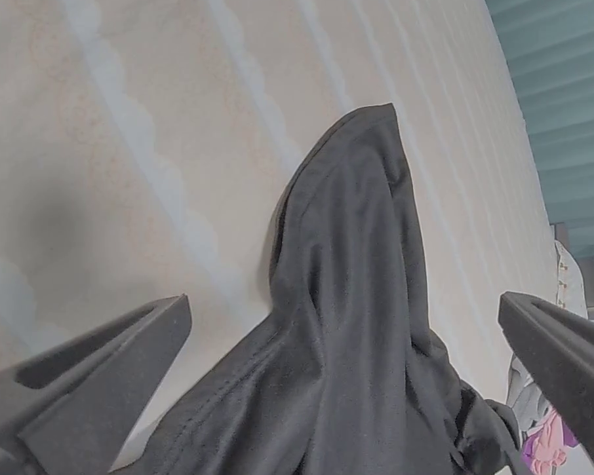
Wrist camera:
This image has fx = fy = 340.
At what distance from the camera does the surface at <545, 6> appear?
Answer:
90.8 cm
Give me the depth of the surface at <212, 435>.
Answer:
15.5 cm
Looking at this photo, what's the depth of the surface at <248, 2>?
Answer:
17.1 cm
